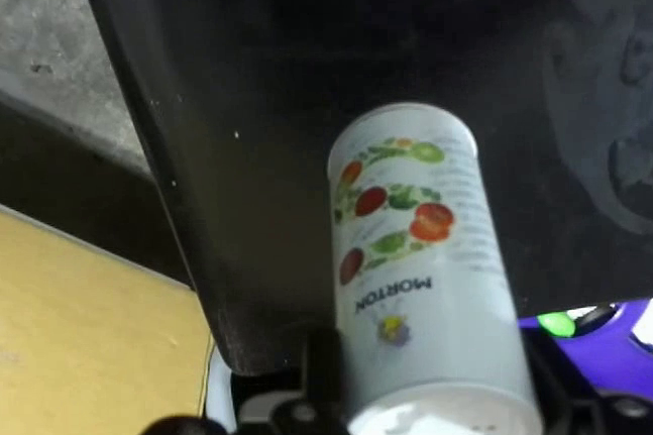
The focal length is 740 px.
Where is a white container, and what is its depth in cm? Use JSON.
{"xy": [440, 404], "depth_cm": 14.4}
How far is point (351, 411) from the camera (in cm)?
14.9
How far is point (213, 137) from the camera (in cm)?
29.2
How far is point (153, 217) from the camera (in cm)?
113.1
